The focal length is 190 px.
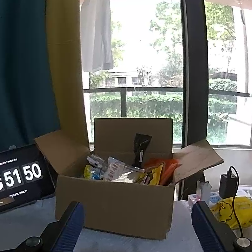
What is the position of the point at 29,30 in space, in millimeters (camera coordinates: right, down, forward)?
(-286, -290, 469)

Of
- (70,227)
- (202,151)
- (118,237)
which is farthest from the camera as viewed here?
(202,151)

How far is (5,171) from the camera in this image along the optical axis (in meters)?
0.496

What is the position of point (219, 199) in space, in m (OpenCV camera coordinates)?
(0.261, 0.199, 0.464)

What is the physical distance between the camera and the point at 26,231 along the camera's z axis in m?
0.379

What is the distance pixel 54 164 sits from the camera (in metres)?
0.442

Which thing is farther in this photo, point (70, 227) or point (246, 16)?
point (246, 16)

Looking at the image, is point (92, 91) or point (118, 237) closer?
point (118, 237)

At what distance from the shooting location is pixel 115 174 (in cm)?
45.0

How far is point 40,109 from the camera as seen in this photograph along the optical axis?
0.548m

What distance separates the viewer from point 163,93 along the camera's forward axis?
1.997 metres

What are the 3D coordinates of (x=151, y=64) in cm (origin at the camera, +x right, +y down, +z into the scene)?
(26.0, -66.4, 196.6)

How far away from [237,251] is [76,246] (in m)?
0.385

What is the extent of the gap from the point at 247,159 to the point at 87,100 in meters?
1.954

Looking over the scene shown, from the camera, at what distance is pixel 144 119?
0.630 m

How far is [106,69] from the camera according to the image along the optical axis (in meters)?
1.289

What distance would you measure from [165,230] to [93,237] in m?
0.165

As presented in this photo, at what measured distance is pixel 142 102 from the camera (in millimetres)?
2038

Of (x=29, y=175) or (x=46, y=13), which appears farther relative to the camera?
(x=29, y=175)

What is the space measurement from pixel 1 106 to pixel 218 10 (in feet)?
7.914

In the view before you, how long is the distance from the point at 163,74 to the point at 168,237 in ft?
5.956

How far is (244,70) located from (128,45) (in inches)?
54.02

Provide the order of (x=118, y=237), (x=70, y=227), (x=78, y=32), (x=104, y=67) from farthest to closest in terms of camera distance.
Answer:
(x=104, y=67), (x=78, y=32), (x=118, y=237), (x=70, y=227)
